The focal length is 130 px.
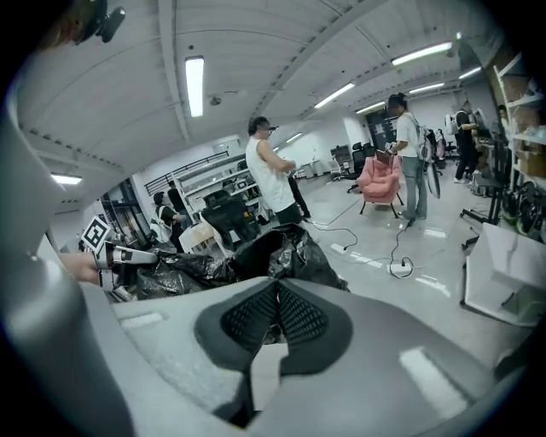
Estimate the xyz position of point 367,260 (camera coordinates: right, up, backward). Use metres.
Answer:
(0.952, -0.469, -1.140)

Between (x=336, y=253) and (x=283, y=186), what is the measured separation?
3.318 feet

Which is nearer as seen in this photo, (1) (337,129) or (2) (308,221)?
(2) (308,221)

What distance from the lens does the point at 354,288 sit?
0.945m

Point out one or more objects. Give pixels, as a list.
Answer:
- bag [281, 250]

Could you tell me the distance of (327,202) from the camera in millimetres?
3133

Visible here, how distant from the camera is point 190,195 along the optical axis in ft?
9.369

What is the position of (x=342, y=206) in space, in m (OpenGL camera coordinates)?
(1.439, 0.206, -2.598)

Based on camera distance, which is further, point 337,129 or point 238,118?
point 337,129

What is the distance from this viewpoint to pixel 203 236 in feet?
6.644

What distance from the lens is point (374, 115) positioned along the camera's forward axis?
3.771 m

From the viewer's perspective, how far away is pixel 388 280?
0.835 metres

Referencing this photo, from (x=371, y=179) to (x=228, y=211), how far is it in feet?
7.593

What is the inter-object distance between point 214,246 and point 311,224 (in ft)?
7.889

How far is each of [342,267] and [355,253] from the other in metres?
0.262

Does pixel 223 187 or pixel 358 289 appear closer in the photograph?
pixel 358 289

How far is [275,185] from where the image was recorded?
1.158 m

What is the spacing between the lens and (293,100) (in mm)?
2879
